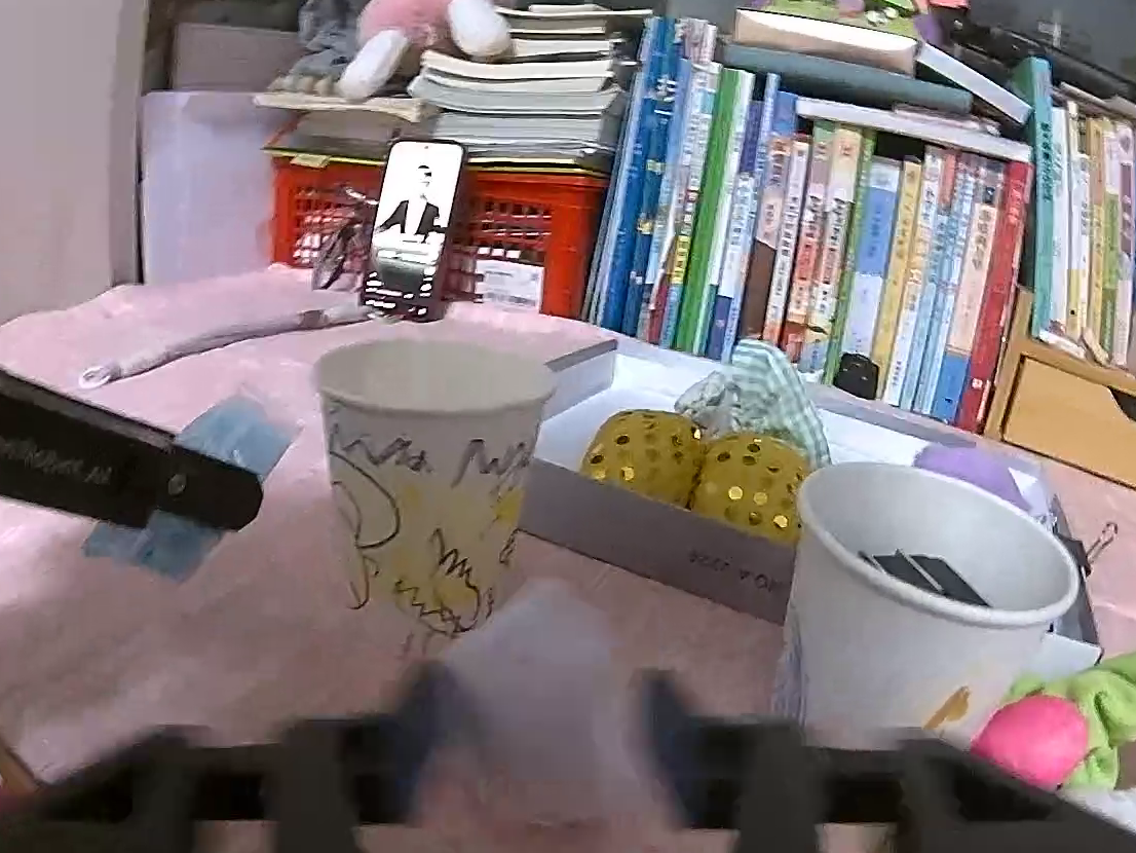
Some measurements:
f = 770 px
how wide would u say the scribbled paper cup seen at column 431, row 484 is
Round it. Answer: Approx. 6 cm
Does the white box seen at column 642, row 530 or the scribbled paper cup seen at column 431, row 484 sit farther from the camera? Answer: The white box
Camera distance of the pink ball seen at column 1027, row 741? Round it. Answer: Approx. 17 cm
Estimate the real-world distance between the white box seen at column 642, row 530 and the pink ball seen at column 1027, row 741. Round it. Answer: Approx. 16 cm
